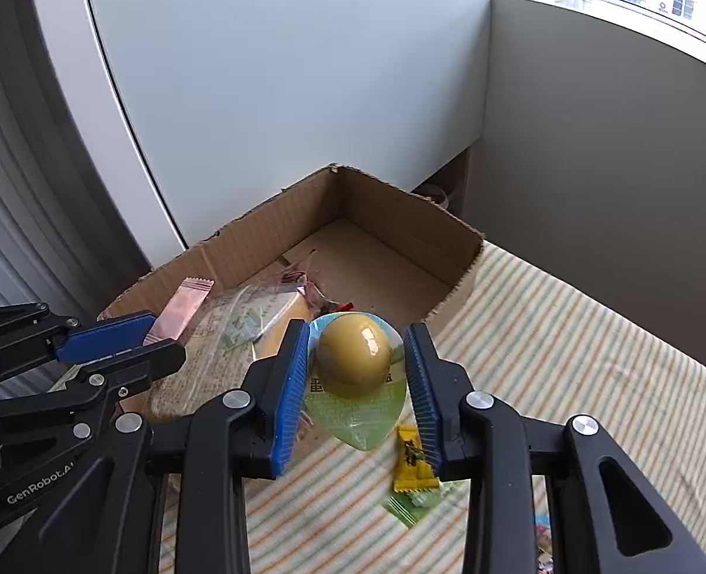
In three-dimensional space, how far apart are the spot at (x=317, y=33) and the pink packet @ (x=182, y=306)?

Around 29.6 cm.

From the camera, how far is the pink packet @ (x=182, y=306)?

It's roughly 16.8 cm from the lens.

Need the closer of the spot at (x=596, y=209) and the spot at (x=637, y=187) to the camera.

the spot at (x=637, y=187)

